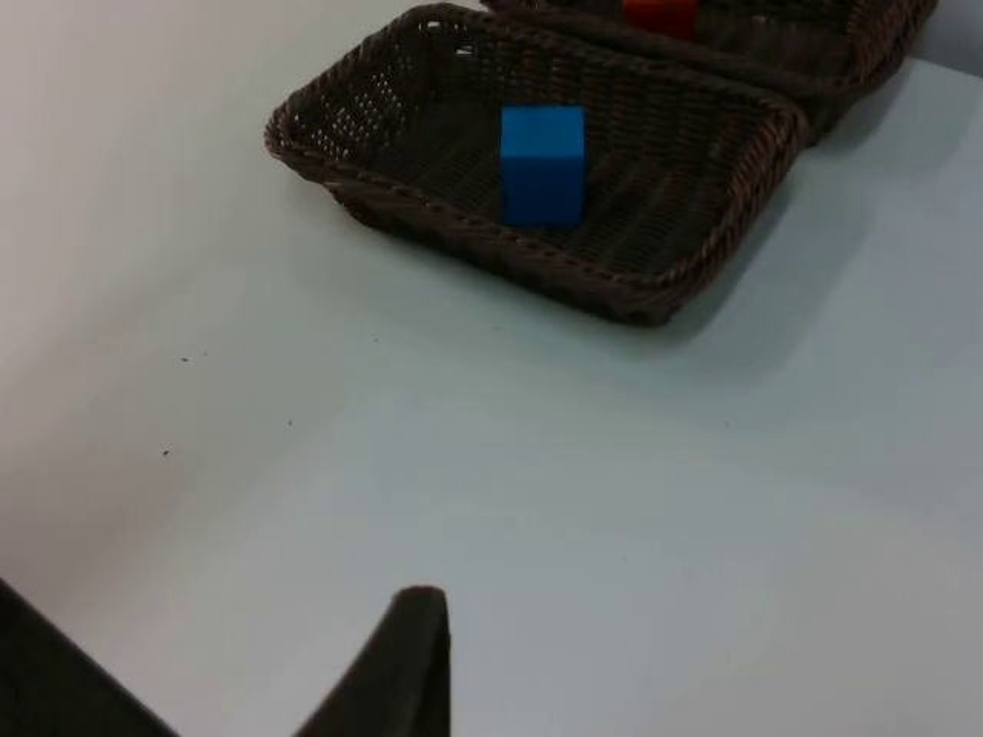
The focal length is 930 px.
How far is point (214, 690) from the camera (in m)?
0.407
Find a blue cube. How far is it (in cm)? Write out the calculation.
Pixel: (541, 163)
Edges: (542, 106), (542, 224)
Span in the image = 224 - 106 = 118 px
Physical span: about 6.9 cm
Distance from the camera = focal length * physical span / span in the image = 930 * 6.9 / 118 = 54.4 cm
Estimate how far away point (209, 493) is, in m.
0.474
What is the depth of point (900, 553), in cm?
43.0
